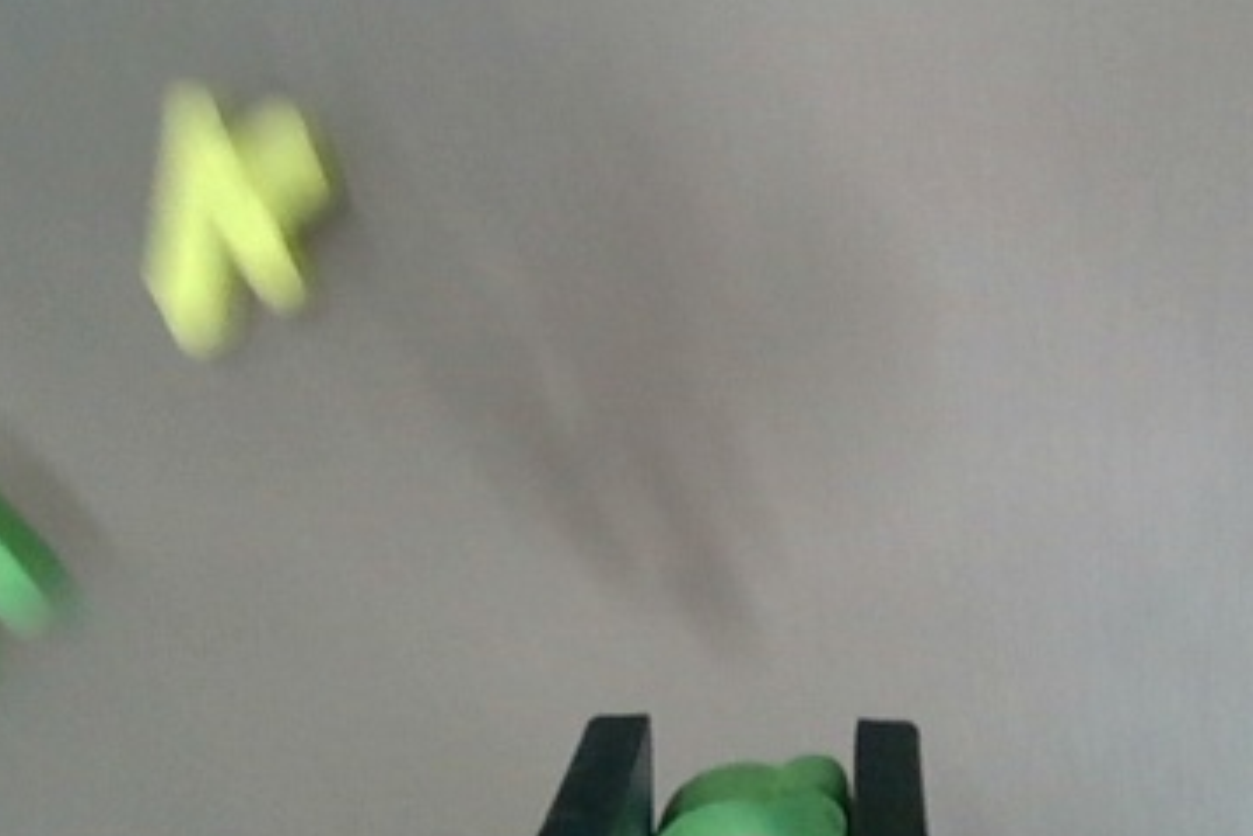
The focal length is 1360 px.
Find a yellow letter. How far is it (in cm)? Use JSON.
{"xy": [229, 215], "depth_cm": 20.7}
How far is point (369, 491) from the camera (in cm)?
22.1
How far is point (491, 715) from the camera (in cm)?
22.6
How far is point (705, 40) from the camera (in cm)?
21.1
